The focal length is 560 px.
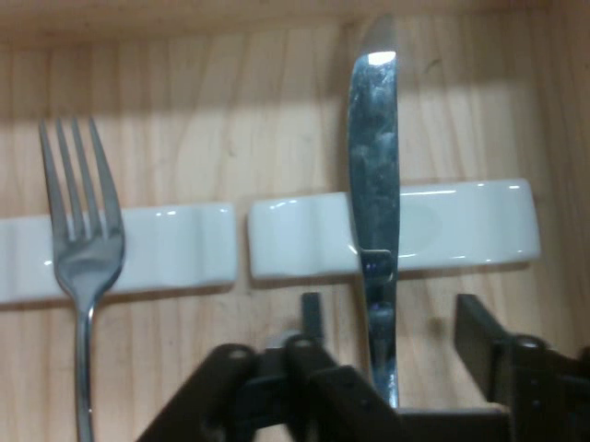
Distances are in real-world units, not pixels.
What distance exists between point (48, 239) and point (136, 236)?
35 mm

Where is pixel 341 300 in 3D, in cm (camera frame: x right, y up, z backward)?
(1.9, -3.3, -22.6)

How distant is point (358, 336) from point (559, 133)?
11.9cm

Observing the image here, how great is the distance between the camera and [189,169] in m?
0.237

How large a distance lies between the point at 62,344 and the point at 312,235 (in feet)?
0.361

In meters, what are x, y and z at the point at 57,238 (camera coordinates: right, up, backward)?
(-0.094, -0.007, -0.221)

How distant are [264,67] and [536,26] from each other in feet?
0.389

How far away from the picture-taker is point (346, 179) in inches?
9.22

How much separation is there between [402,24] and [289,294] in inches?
5.00

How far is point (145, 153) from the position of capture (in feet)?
0.782

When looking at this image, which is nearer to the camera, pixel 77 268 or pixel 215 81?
pixel 77 268

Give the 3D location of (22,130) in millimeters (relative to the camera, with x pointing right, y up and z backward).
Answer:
(-117, 39, -241)

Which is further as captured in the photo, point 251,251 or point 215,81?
point 215,81

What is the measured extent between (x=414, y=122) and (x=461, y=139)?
0.021 metres

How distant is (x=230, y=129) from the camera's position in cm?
23.9

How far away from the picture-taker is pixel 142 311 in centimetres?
22.7

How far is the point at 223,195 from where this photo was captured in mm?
234

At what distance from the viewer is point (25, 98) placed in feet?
0.800

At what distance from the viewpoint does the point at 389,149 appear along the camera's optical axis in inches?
8.85

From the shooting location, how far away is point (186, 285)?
21.9cm
